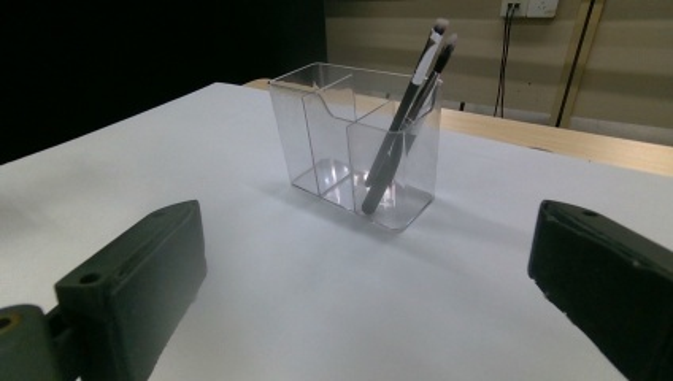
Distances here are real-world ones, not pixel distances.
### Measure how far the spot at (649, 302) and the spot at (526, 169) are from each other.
28.0 cm

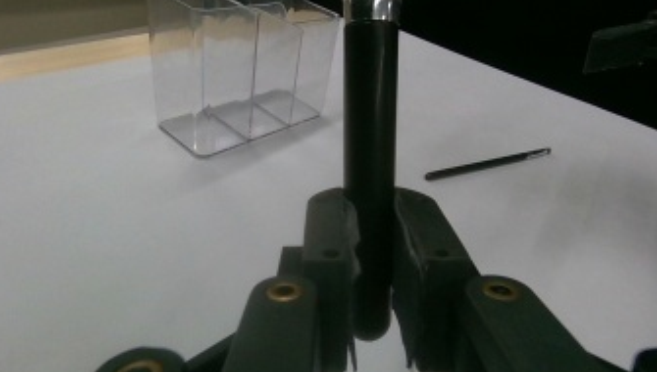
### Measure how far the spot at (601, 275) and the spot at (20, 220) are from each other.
34.3 cm

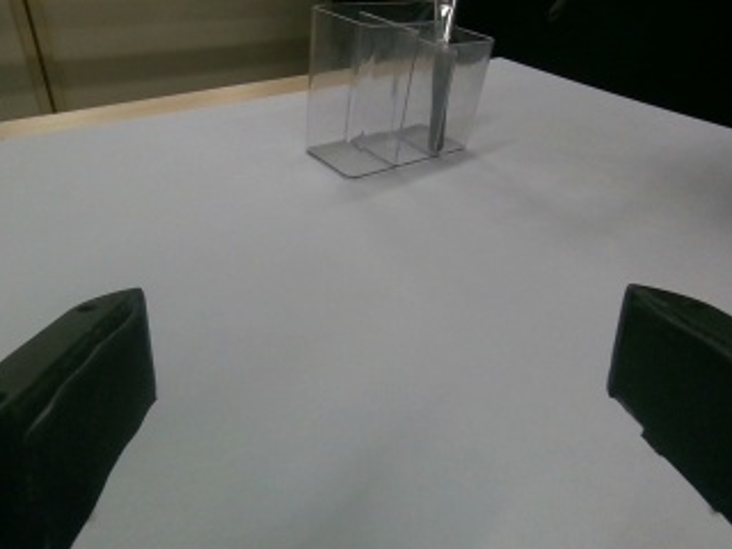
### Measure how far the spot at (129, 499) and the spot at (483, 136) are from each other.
39.3 cm

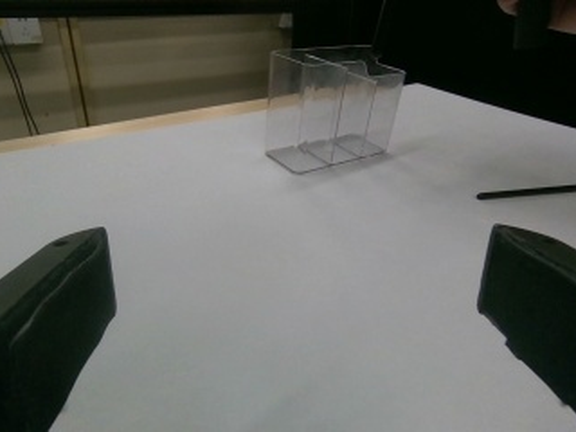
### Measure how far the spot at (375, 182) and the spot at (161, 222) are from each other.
19.8 cm

